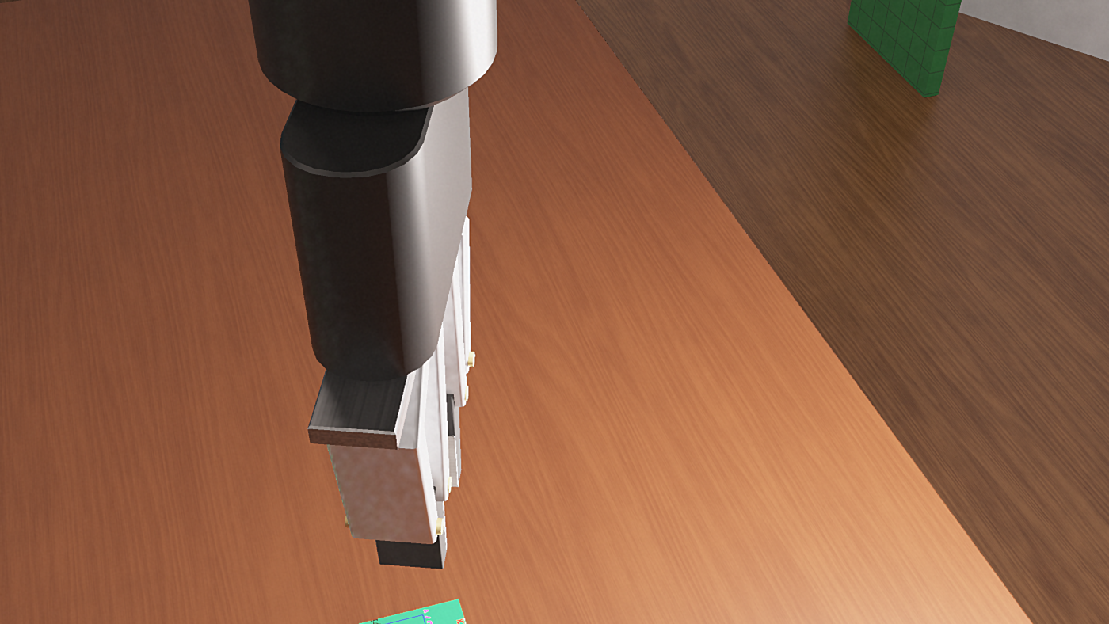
The spot at pixel (325, 289) sits 0.280 metres from the camera.
The spot at pixel (571, 86) sits 1.275 metres from the camera.
The spot at pixel (441, 135) sits 0.291 metres from the camera.
The spot at pixel (555, 332) sits 1.005 metres from the camera.
The spot at pixel (384, 622) sits 0.784 metres from the camera.
The spot at pixel (410, 617) sits 0.786 metres from the camera.
